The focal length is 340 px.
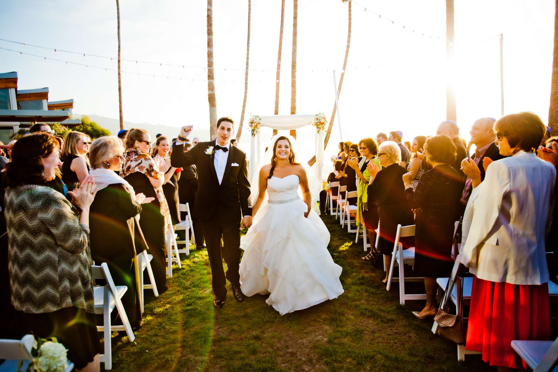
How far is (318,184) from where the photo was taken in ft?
25.7

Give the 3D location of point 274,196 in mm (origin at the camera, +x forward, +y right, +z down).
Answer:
(4379, -65, 141)

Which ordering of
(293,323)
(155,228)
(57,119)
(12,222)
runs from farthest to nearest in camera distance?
(57,119) > (155,228) > (293,323) > (12,222)

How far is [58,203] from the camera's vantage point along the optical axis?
2238mm

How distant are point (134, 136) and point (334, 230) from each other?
518cm

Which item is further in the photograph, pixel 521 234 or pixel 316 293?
pixel 316 293

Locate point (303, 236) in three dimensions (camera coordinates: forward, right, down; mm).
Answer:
(4105, 297, 620)

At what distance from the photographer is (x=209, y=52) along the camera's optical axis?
1169 cm

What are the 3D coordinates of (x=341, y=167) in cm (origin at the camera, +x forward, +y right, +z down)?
(891, 165, -48)

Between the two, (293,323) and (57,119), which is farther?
(57,119)

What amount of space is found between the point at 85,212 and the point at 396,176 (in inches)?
151

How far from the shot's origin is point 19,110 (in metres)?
16.6

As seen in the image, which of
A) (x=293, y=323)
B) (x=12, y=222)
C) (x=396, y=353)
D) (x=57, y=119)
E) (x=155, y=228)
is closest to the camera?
(x=12, y=222)

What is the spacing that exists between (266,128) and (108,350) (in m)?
9.85

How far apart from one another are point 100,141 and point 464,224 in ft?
11.3

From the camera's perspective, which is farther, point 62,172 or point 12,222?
point 62,172

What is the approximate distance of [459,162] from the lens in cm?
416

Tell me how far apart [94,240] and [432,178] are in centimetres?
345

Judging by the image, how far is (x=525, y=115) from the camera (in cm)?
232

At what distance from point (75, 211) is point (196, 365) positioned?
173 cm

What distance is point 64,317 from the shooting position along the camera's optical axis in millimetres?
2336

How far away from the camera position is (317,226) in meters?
4.79

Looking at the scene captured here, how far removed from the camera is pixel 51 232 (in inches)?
87.4
